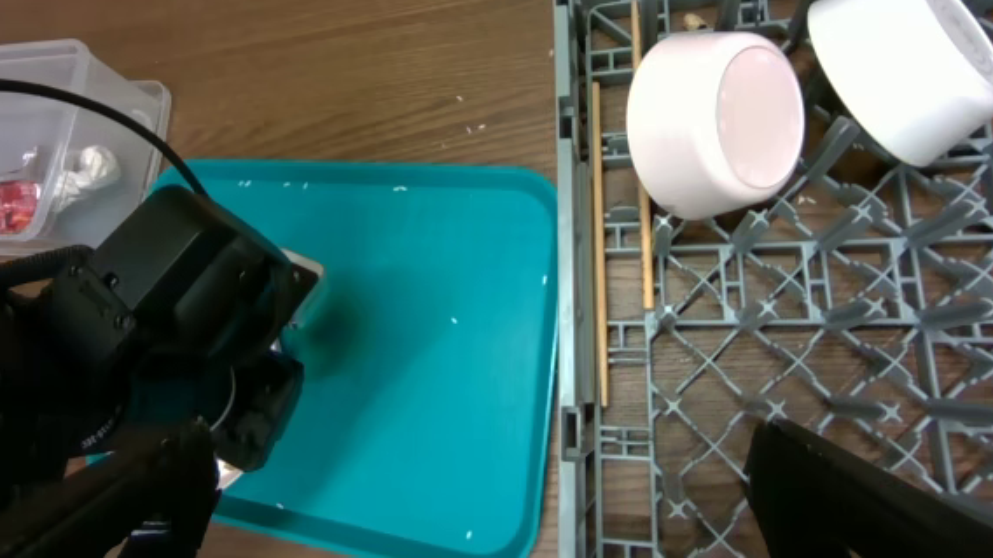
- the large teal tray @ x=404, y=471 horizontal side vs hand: Left.
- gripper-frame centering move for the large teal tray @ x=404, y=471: 6.1 cm to the left, 26.7 cm down.
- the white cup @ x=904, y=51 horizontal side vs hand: Right.
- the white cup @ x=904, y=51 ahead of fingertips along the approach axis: 23.5 cm.
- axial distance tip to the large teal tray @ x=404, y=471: 24.6 cm.
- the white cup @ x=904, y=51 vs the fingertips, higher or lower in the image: Higher.
